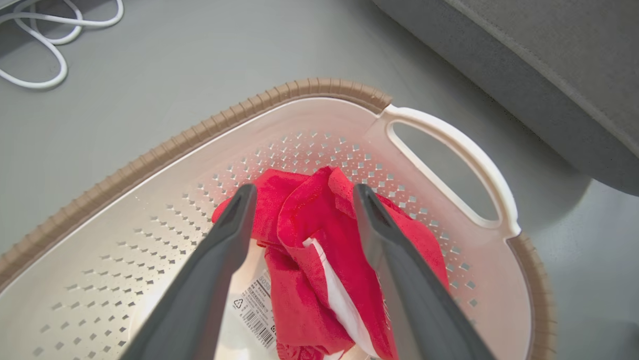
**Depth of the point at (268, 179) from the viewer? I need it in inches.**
roughly 8.4 inches

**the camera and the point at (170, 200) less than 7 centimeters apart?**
no

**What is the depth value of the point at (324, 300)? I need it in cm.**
roughly 18.8 centimeters

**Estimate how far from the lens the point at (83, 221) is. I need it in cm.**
roughly 13.1 centimeters

